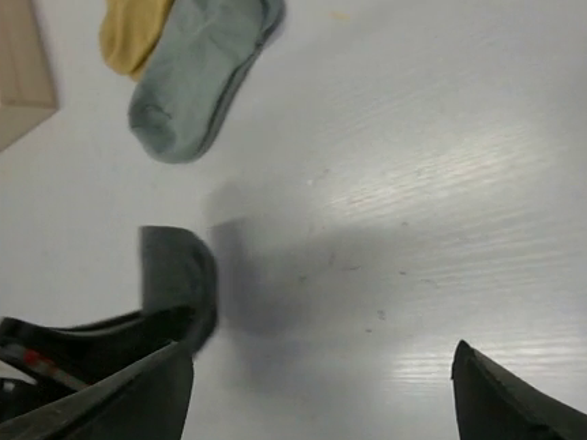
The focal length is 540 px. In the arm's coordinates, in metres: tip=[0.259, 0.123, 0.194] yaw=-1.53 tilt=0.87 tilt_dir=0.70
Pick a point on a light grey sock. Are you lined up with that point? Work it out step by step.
Light grey sock: pixel (221, 22)
Going straight down, the gripper lands at: (531, 263)
Offset right in the picture ≈ -0.212 m
Offset up in the picture ≈ 0.151 m
Picture right, in the arm's axes = (cos(yaw), sin(yaw)) = (cos(-1.53), sin(-1.53)) = (0.041, -0.999)
Picture up, in the arm's axes = (-sin(yaw), cos(yaw)) = (0.999, 0.041)
Move = offset right · picture right + offset up · picture up = -0.212 · (0.041, -0.999) + 0.151 · (0.999, 0.041) = (0.142, 0.218) m
Target = tip + move = (0.259, 0.123) + (0.142, 0.218) = (0.401, 0.341) m
Length of the move = √(0.142² + 0.218²) = 0.260 m
Lined up (within 0.02 m)? 0.260 ≥ 0.02, so no
